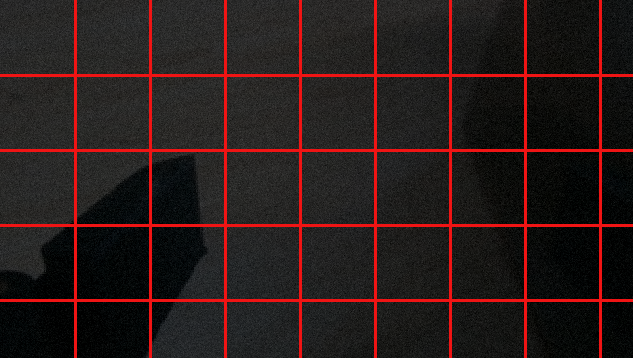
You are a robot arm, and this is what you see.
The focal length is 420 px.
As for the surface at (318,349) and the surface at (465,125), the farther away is the surface at (465,125).
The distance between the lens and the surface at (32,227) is 0.16 m.
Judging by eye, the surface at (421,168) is 0.19 m from the camera.
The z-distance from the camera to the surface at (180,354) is 0.14 m.
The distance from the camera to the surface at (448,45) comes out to 0.25 m.
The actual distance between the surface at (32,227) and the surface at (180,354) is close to 0.08 m.
